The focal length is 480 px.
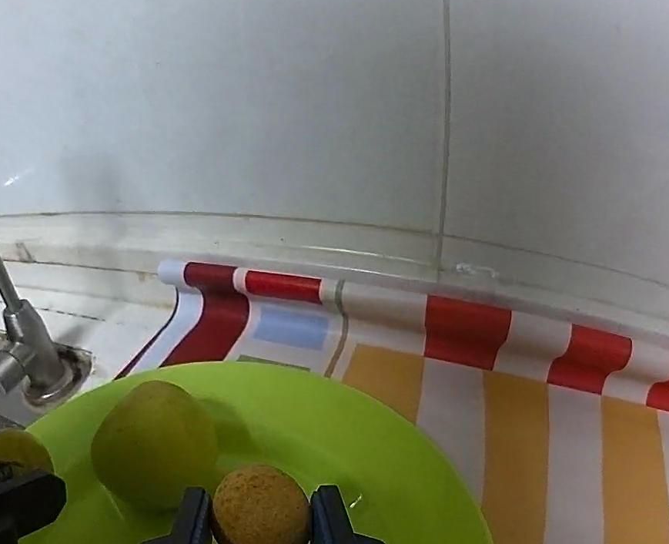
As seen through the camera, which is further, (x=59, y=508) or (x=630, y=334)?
(x=630, y=334)

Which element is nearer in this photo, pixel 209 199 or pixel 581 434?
pixel 581 434

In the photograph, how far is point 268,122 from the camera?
0.776ft

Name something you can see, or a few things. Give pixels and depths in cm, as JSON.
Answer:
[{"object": "rough tan-yellow round fruit", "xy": [261, 517], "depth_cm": 9.8}, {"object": "striped mat", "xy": [638, 458], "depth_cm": 18.7}]

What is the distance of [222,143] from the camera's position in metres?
0.249

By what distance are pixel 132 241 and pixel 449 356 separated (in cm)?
21.0

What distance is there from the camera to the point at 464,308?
226 millimetres

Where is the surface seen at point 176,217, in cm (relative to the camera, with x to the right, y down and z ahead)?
(-9.6, -3.6, 28.4)

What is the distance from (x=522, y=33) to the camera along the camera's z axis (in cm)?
17.9

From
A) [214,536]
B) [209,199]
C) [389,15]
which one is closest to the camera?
[214,536]

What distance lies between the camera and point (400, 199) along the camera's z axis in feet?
0.782

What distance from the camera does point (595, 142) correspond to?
0.192 metres

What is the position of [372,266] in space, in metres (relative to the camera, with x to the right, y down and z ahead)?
(0.020, -0.003, 0.250)

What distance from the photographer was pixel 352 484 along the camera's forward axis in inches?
6.71

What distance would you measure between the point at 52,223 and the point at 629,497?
1.316ft

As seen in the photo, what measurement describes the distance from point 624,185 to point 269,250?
192mm

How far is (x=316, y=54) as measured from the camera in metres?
0.211

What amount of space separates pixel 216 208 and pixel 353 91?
10.8cm
